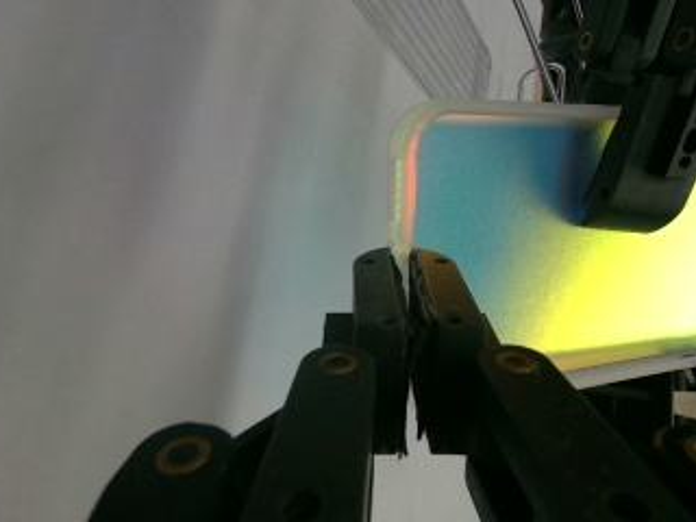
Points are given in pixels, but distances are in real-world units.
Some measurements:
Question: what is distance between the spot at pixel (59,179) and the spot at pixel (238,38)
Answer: Somewhere around 3.4 in.

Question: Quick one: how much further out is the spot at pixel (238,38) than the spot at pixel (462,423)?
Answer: by 4.1 in

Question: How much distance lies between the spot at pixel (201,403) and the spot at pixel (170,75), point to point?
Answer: Roughly 4.3 in.

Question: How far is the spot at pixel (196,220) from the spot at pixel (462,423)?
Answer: Straight line: 4.7 in.

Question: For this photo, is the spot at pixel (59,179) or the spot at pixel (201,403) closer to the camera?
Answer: It's the spot at pixel (59,179).

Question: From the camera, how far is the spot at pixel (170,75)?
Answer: The depth is 6.1 in.

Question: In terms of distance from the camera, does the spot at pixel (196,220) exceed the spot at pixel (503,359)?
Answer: Yes

